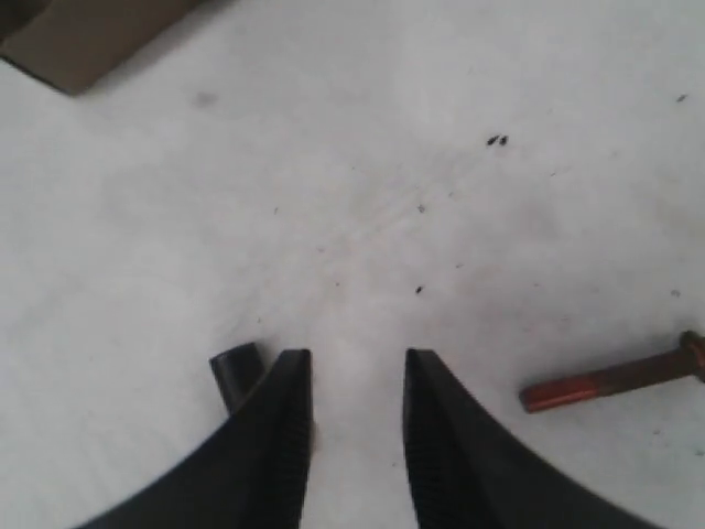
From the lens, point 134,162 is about 215mm away.
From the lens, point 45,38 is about 172mm away.
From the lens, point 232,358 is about 197mm away.
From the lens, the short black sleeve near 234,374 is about 196mm away.
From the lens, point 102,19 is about 180mm away.
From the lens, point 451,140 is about 216mm away.
